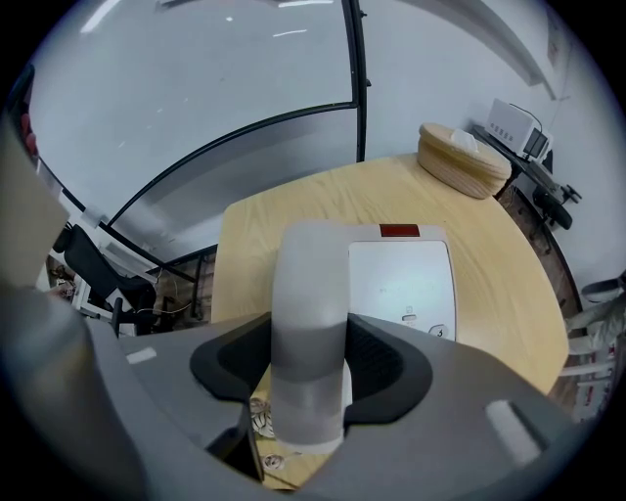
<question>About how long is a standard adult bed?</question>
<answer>A standard adult bed is about two metres long.</answer>
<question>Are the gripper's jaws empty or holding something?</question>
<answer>They are holding something.</answer>
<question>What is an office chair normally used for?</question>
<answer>It is used for sitting on, usually while working at a desk.</answer>
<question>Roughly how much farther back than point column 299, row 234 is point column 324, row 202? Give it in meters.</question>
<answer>Depth-wise, point column 324, row 202 exceeds point column 299, row 234 by 0.169 meters.</answer>
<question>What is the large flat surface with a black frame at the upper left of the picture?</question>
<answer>It looks like a whiteboard or a white panel with a black frame.</answer>
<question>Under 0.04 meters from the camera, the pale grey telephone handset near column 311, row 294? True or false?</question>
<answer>False.</answer>
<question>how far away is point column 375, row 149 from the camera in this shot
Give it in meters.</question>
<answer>The range from the camera to point column 375, row 149 is 0.713 meters.</answer>
